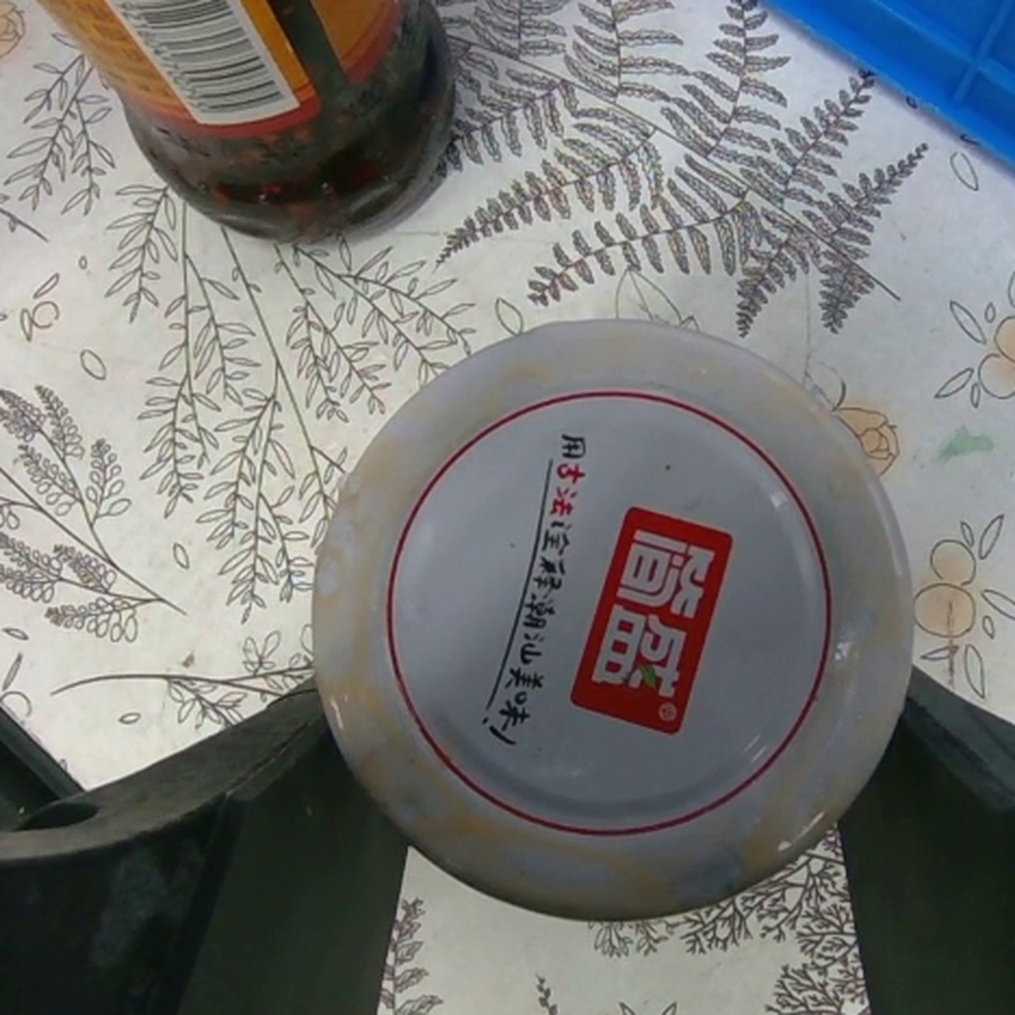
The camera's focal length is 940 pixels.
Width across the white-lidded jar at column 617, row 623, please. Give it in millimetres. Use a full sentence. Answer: The span of the white-lidded jar at column 617, row 623 from edge to edge is 60 millimetres.
